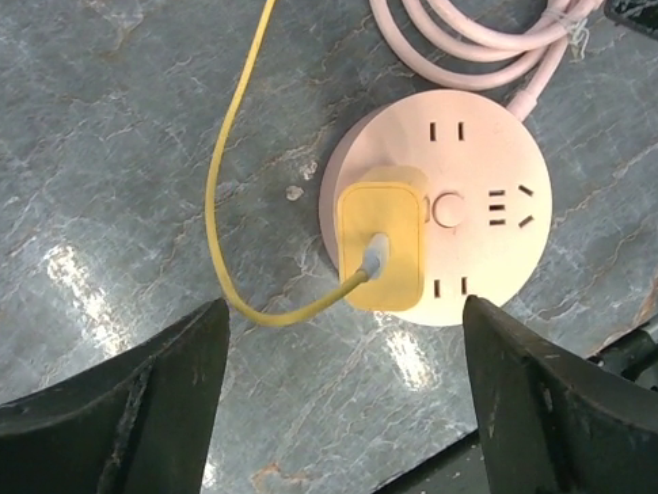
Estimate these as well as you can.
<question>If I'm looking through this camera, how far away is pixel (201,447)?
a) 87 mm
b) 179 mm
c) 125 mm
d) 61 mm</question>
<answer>c</answer>
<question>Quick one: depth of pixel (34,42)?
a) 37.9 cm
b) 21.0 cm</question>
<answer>b</answer>
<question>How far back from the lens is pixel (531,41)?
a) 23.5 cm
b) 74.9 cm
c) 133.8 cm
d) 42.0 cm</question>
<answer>a</answer>
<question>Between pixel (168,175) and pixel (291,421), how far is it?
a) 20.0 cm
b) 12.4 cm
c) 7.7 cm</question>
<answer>b</answer>
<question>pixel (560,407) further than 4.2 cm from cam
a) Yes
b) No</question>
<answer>a</answer>
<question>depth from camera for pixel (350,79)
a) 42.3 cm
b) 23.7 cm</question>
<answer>b</answer>
